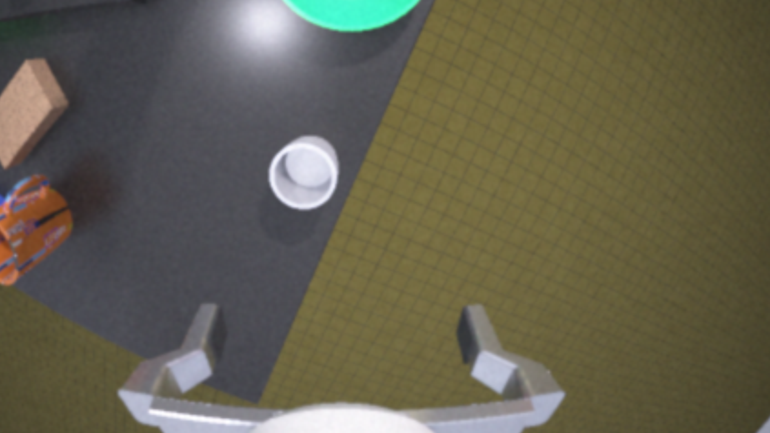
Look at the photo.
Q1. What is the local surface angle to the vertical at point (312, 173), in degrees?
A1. 89°

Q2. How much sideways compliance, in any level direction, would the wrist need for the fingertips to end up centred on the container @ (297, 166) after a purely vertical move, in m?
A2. 0.040 m

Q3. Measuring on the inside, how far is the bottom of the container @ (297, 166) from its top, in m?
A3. 0.045 m

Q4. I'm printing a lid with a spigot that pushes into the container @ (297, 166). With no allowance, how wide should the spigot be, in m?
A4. 0.046 m

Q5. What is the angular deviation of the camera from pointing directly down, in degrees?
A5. 21°

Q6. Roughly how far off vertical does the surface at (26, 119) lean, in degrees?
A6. 89°

